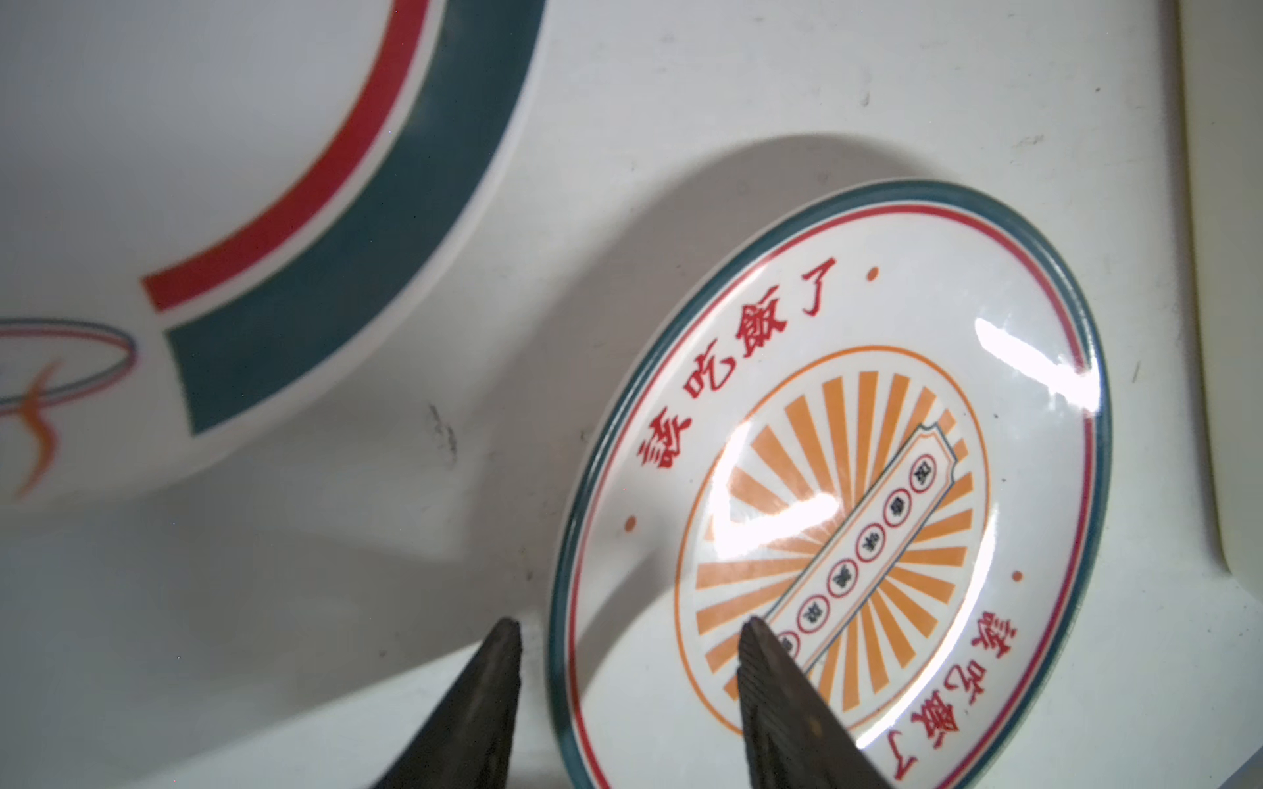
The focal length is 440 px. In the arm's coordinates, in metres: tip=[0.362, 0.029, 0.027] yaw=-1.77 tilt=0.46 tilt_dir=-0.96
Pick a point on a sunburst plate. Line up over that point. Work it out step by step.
Sunburst plate: at (839, 493)
Going straight down, the gripper lands at: (612, 616)
Offset right in the picture: about 0.067 m
Offset up in the picture: about 0.019 m
Picture right, in the arm's axes = (cos(yaw), sin(yaw)) = (cos(-1.77), sin(-1.77)) = (-0.198, -0.980)
Picture up, in the arm's axes = (-sin(yaw), cos(yaw)) = (0.980, -0.198)
Move = offset right * picture right + offset up * picture up = 0.067 * (-0.198, -0.980) + 0.019 * (0.980, -0.198) = (0.005, -0.069) m
New position = tip + move = (0.362, 0.029) + (0.005, -0.069) = (0.367, -0.040) m
Distance to move = sqrt(0.005^2 + (-0.069)^2) = 0.069 m
Lined up before the move (within 0.02 m)? 0.069 >= 0.02, so no
